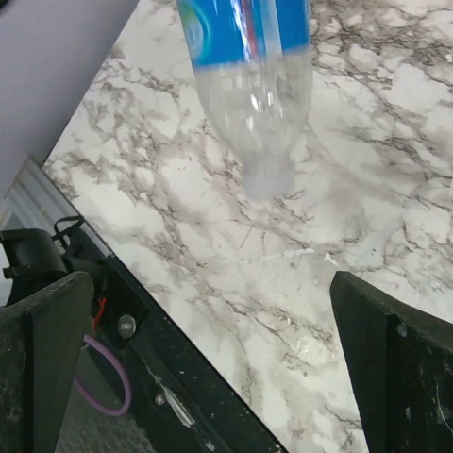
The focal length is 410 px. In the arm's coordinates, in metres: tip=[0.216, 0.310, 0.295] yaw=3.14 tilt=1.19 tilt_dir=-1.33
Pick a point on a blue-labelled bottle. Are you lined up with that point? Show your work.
Blue-labelled bottle: at (248, 37)
Where the gripper would land, going straight down: (374, 310)
Offset right in the image ≈ 0.011 m, after correcting for the viewing angle (in raw pixels, the point is left of the landing spot)
Offset up in the image ≈ 0.110 m
Image right, in the arm's axes = (cos(yaw), sin(yaw)) = (cos(3.14), sin(3.14)) = (-1.000, 0.002)
Image up, in the arm's axes = (-sin(yaw), cos(yaw)) = (-0.002, -1.000)
Move = offset right × image right + offset up × image up = 0.011 × (-1.000, 0.002) + 0.110 × (-0.002, -1.000) = (-0.011, -0.110) m
New position = tip + move = (0.216, 0.310) + (-0.011, -0.110) = (0.205, 0.200) m
Distance to move = √((-0.011)² + (-0.110)²) = 0.111 m
Lined up (within 0.02 m)? 0.111 ≥ 0.02, so no
